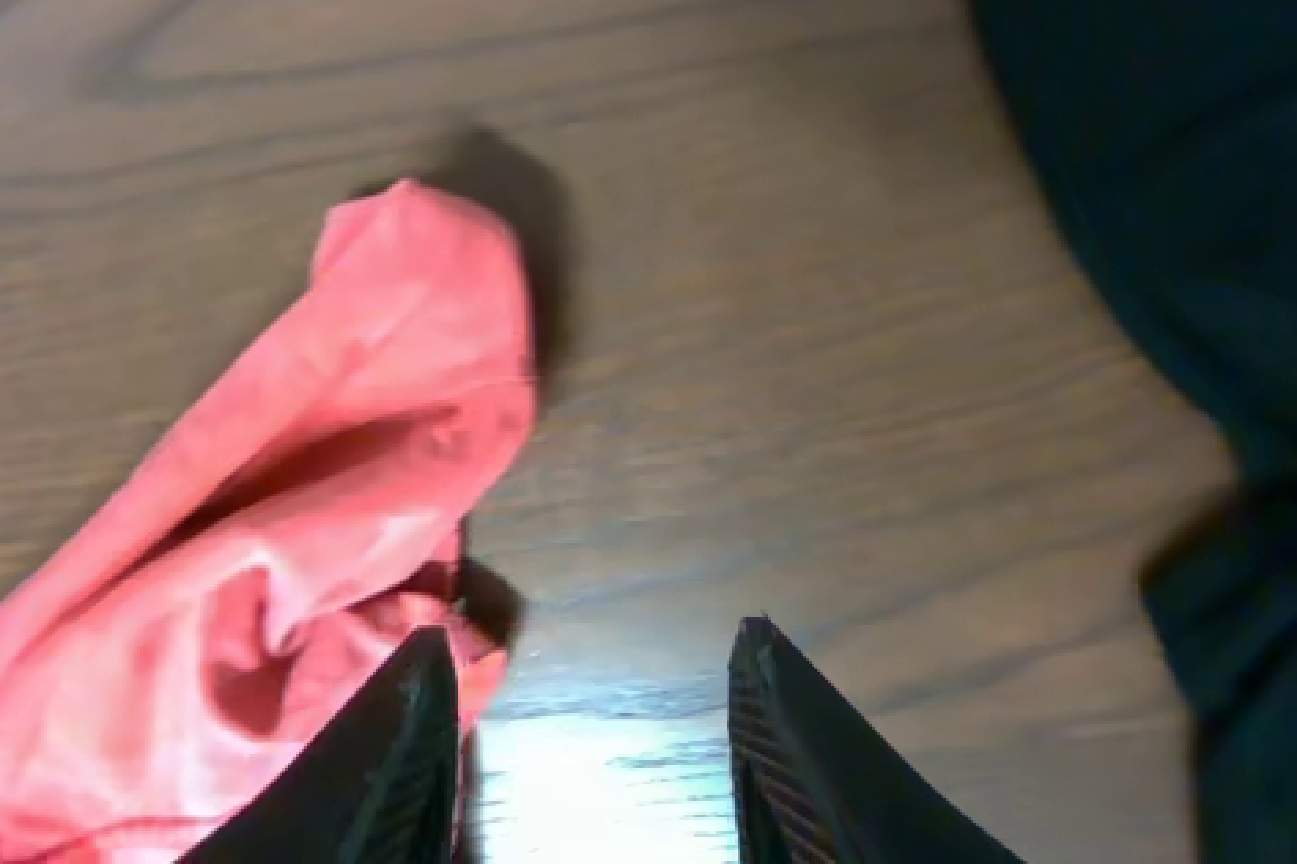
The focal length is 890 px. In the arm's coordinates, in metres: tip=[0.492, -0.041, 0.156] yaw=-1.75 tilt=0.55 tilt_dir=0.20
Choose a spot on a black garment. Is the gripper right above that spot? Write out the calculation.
Black garment: pixel (1227, 15)
Spot straight below the gripper: (713, 533)
Error right in the picture: about 0.134 m
Error up in the picture: about 0.137 m
Picture right, in the arm's axes = (cos(yaw), sin(yaw)) = (cos(-1.75), sin(-1.75)) = (-0.178, -0.984)
Picture up, in the arm's axes = (-sin(yaw), cos(yaw)) = (0.984, -0.178)
Move = error right * picture right + error up * picture up = 0.134 * (-0.178, -0.984) + 0.137 * (0.984, -0.178) = (0.111, -0.156) m
New position = tip + move = (0.492, -0.041) + (0.111, -0.156) = (0.603, -0.197) m
Distance to move = sqrt(0.111^2 + (-0.156)^2) = 0.191 m
Lined up (within 0.02 m)? 0.191 >= 0.02, so no
